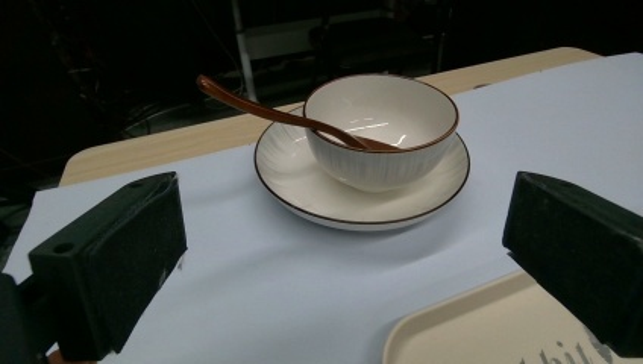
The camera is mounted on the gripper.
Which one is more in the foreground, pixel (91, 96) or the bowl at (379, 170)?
The bowl at (379, 170)
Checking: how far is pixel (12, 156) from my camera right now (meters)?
~1.181 m
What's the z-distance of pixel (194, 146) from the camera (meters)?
~0.388 m
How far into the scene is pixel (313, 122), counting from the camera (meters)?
~0.226 m
